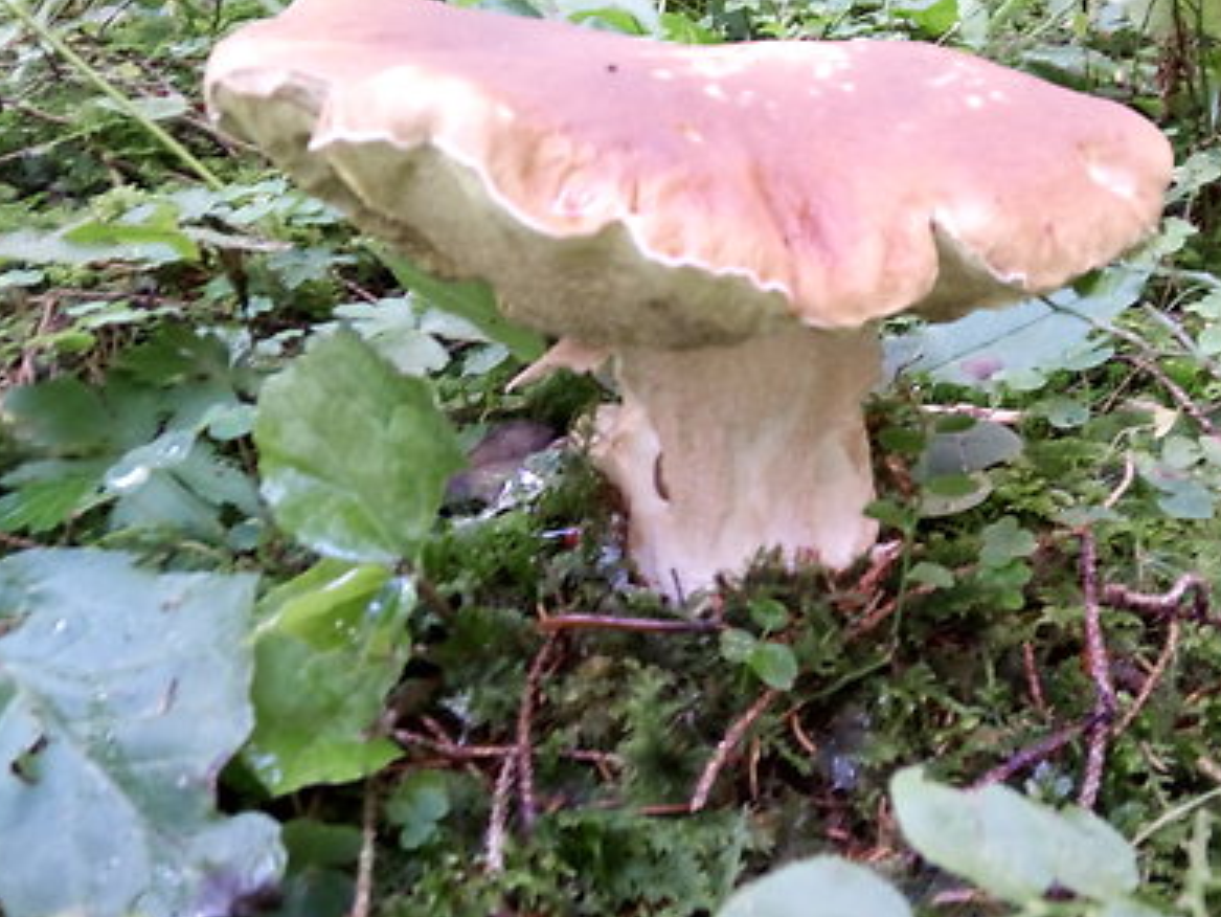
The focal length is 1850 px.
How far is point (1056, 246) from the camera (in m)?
0.30
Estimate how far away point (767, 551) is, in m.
0.36
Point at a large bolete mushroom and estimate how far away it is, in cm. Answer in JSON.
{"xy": [698, 224], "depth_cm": 28.0}
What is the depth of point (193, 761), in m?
0.30
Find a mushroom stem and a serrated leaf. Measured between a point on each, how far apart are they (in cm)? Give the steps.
Mushroom stem: pixel (742, 453), depth ≈ 35.9 cm
Serrated leaf: pixel (1018, 337), depth ≈ 40.6 cm
Gap across the image ≈ 6.6 cm
Depth gap = 40.6 - 35.9 = 4.7 cm
Distance = √(gap across the image² + depth gap²) = √(6.6² + 4.7²) = 8.1 cm
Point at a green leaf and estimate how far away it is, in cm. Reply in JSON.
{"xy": [1012, 840], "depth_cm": 24.1}
